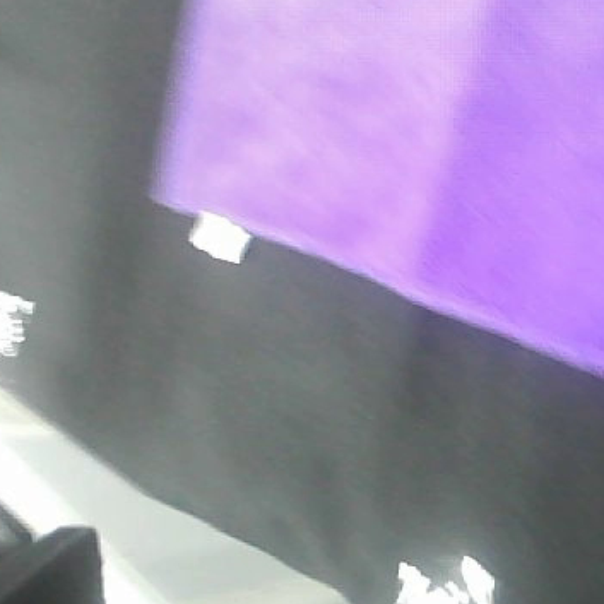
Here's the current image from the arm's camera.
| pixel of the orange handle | Can't see any orange handle |
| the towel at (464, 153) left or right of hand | Right |
